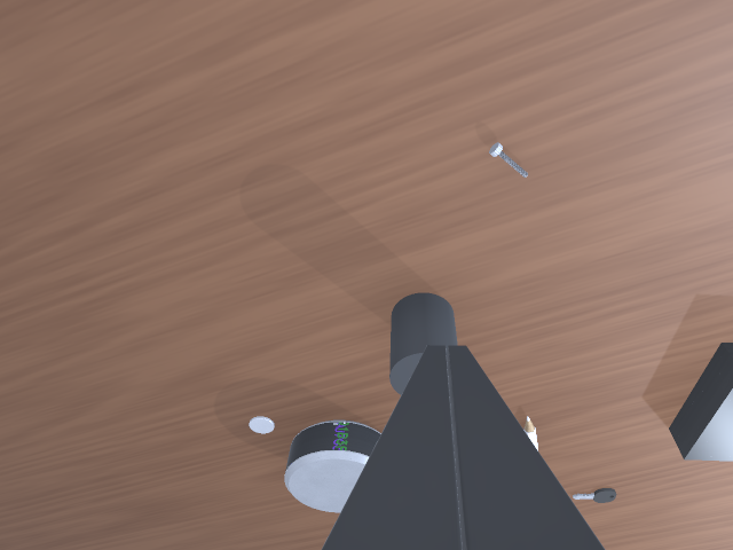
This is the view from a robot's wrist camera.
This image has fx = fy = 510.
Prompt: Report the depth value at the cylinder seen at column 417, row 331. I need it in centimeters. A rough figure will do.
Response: ~30 centimeters

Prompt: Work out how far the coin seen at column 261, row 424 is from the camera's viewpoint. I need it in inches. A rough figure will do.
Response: ~16 inches

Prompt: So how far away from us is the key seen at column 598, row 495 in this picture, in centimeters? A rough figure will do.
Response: ~46 centimeters

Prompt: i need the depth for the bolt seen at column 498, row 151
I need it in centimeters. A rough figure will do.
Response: ~26 centimeters

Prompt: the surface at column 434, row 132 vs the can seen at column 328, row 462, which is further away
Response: the can seen at column 328, row 462

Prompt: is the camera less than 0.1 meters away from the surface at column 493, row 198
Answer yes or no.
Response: no

